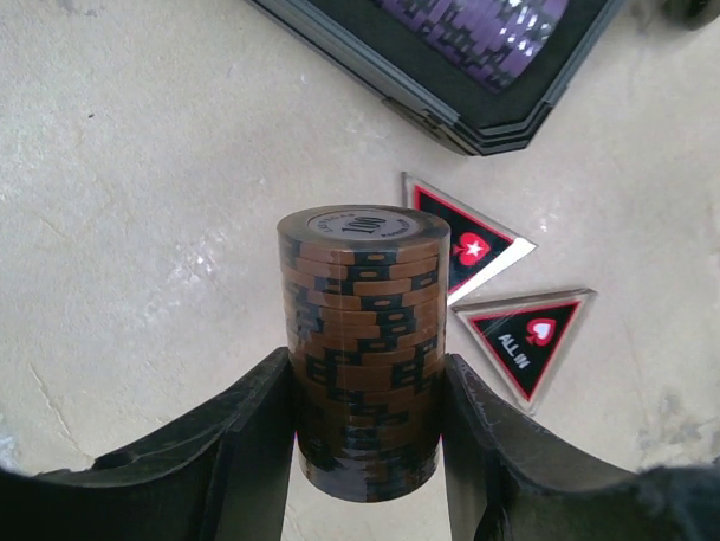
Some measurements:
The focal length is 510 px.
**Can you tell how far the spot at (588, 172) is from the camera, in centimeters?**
23.3 centimeters

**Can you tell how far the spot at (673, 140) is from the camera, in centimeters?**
23.4 centimeters

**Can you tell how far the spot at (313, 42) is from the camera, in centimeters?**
18.8 centimeters

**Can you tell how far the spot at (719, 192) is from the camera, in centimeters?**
24.2 centimeters

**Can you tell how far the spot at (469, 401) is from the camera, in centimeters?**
10.1 centimeters

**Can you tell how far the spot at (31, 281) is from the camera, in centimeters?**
22.1 centimeters

